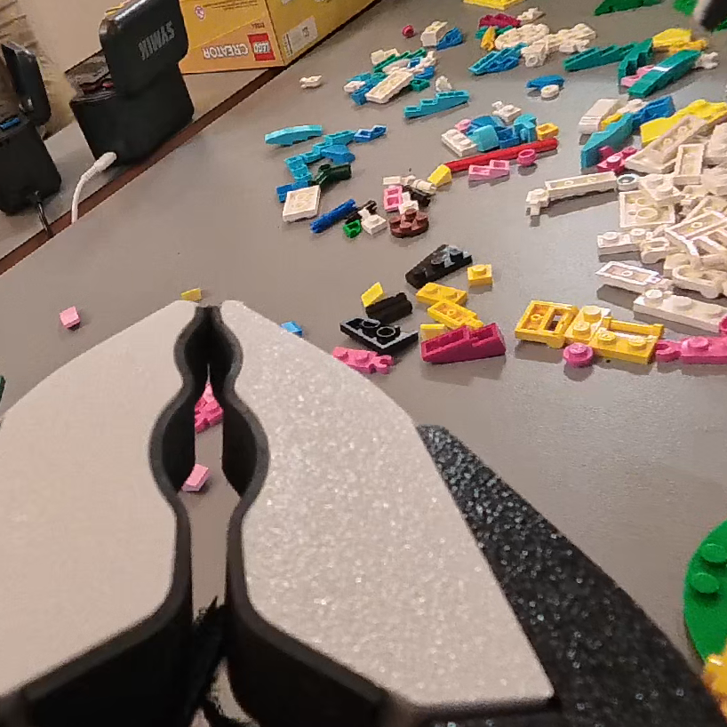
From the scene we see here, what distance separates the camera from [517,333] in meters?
0.243

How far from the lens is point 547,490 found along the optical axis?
200 mm

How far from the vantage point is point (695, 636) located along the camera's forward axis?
0.163m

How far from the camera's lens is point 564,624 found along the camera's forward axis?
0.077m

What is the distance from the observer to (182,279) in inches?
12.80

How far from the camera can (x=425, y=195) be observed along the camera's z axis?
32.5cm
